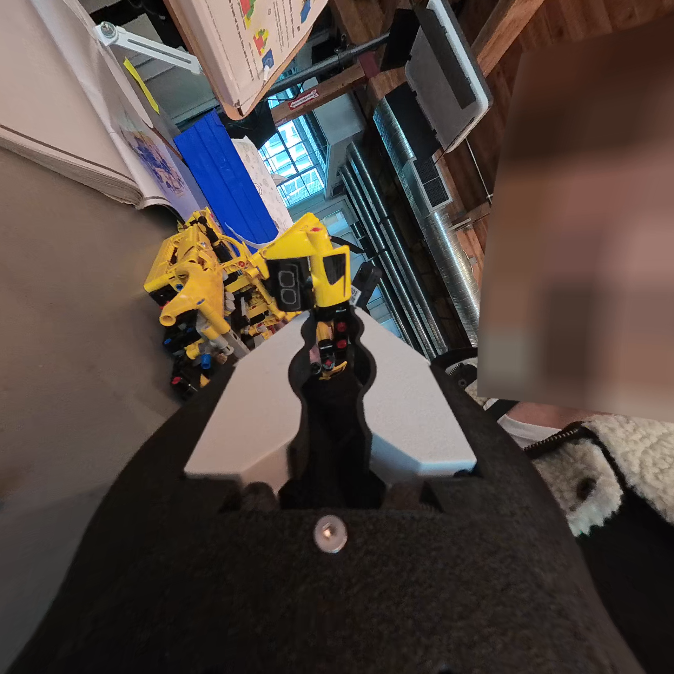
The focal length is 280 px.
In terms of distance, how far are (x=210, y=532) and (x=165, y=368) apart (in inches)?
6.10

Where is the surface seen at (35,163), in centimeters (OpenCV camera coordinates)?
(-16.9, -9.7, 15.8)

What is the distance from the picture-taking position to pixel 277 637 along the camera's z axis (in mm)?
39

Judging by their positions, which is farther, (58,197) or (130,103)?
(130,103)

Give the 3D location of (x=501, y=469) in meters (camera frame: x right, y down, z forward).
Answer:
(0.037, 0.030, 0.064)

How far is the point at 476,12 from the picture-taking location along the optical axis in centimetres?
272.5

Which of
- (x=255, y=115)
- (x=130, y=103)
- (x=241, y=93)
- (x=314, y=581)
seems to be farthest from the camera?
(x=255, y=115)

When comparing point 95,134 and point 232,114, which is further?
point 232,114

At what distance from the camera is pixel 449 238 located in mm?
3731

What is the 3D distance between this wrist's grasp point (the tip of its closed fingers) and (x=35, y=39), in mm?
275

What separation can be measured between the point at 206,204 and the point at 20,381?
0.561 meters

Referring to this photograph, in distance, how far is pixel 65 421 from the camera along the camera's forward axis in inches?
4.16

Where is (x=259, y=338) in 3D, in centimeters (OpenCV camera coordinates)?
(-7.1, 0.1, 26.2)

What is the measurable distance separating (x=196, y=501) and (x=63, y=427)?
0.281ft

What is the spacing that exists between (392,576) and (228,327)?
0.159 metres

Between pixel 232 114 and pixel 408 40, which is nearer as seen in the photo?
pixel 232 114

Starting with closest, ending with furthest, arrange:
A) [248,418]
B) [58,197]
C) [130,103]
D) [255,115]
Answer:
[248,418] < [58,197] < [130,103] < [255,115]

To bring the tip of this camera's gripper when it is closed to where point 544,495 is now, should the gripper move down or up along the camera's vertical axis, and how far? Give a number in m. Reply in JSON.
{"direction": "down", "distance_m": 0.048}

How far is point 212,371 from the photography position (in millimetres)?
205

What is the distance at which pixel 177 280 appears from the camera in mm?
203

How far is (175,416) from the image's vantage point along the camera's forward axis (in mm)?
77

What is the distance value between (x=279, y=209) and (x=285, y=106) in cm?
432.9

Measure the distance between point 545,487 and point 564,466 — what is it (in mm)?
257

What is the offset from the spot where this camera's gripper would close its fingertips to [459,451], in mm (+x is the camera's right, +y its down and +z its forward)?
(29, 42, -85)

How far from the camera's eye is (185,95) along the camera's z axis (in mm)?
3751

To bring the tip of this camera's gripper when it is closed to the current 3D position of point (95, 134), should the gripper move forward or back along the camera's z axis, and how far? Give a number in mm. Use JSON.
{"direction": "forward", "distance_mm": 52}

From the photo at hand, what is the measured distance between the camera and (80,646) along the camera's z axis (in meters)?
0.038
